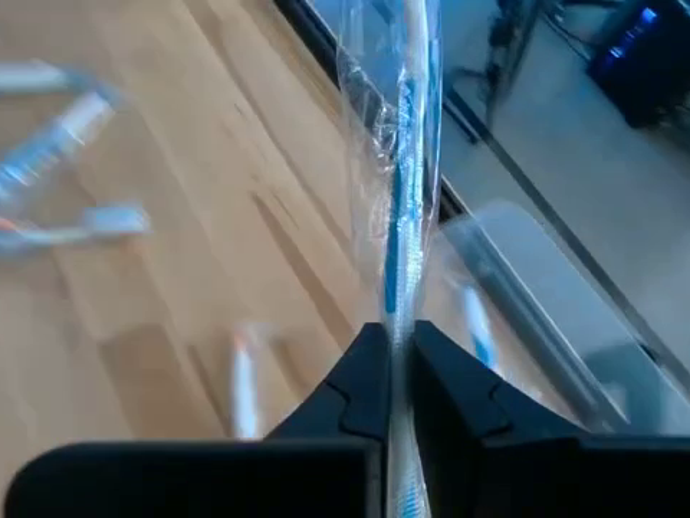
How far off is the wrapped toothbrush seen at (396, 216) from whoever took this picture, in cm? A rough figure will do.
~12 centimeters
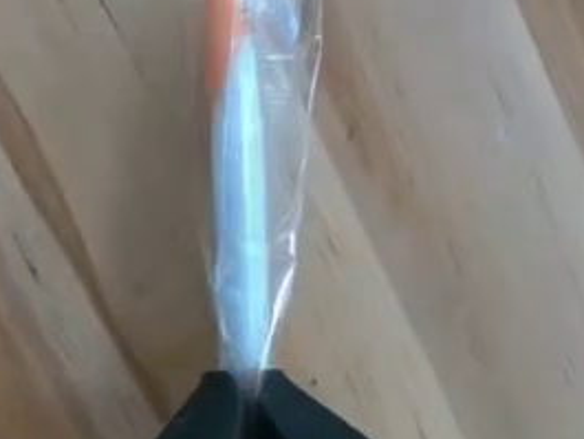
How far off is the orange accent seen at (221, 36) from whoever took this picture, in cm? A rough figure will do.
~11 centimeters
